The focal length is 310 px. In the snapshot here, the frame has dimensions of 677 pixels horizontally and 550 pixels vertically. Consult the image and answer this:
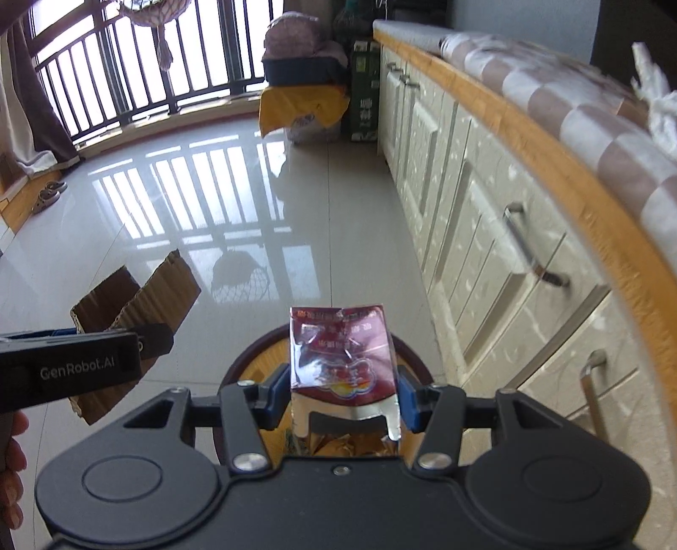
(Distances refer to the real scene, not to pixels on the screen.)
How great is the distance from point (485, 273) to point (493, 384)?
13.8 centimetres

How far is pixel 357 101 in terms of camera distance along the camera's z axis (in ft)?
3.540

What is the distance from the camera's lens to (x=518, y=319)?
0.288 meters

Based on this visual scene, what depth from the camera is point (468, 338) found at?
0.430m

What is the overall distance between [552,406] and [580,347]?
6.8 centimetres

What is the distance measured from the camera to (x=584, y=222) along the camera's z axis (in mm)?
151

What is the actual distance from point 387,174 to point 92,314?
105.2cm

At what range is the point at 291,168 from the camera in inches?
43.87

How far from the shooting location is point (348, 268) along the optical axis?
0.783 metres

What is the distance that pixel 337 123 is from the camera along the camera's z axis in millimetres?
1139

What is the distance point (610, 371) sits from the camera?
0.502ft

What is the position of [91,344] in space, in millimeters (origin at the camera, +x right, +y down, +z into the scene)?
(-97, 19, 90)

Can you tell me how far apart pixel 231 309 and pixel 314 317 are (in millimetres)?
617

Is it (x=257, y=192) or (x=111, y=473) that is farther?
(x=257, y=192)

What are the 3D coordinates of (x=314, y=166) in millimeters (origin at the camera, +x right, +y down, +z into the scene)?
(-121, -472, 1110)

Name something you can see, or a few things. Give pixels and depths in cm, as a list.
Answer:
- cardboard [131, 304]: 14.5 cm
- bin [250, 359]: 35.2 cm
- checked cloth [593, 139]: 12.1 cm

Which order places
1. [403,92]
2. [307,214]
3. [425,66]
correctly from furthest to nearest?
[307,214] > [403,92] > [425,66]

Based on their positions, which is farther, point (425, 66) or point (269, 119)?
point (269, 119)
